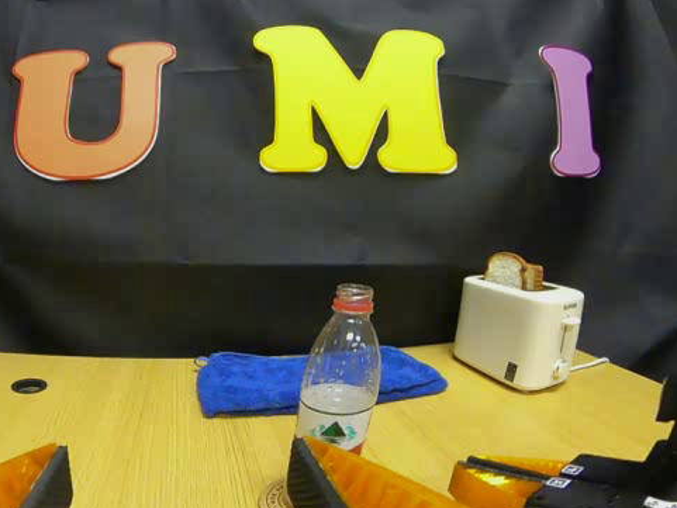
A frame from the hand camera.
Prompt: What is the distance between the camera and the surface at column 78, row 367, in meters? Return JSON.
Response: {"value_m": 0.563}

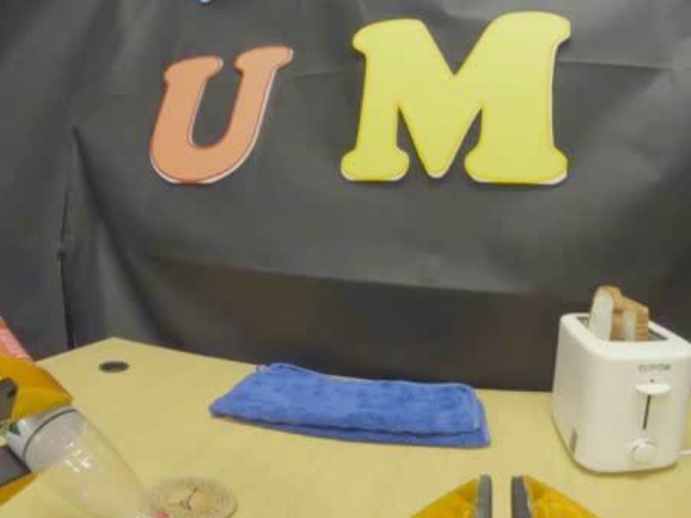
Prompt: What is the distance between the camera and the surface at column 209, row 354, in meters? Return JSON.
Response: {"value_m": 1.013}

